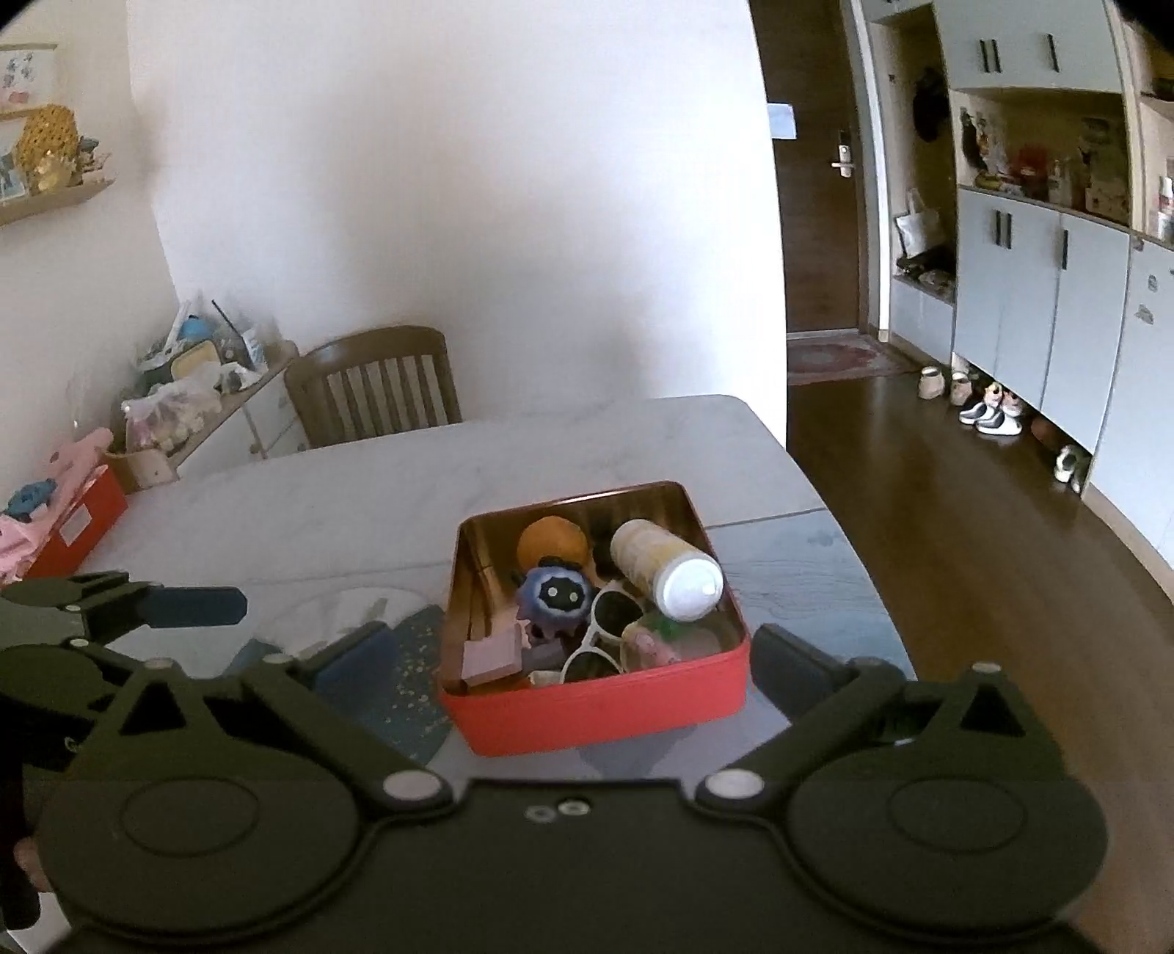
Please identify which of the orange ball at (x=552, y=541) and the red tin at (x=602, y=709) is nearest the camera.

red tin

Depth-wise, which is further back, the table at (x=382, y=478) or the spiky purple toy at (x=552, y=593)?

table

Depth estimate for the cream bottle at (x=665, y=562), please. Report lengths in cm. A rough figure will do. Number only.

32

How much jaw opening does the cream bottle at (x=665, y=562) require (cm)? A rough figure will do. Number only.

4

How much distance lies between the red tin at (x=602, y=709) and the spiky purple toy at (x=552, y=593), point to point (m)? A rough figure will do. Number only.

0.09

